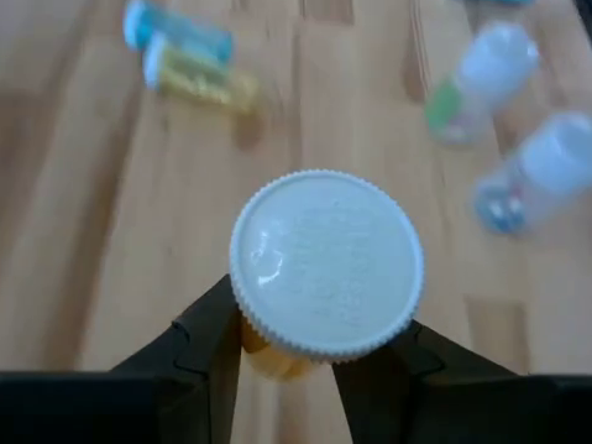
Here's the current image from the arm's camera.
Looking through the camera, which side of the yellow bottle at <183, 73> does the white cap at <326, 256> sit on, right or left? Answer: right
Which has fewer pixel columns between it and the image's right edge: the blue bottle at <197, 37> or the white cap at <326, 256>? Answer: the white cap
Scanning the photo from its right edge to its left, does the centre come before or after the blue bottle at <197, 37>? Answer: before
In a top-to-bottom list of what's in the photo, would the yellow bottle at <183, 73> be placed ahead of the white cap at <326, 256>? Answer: yes
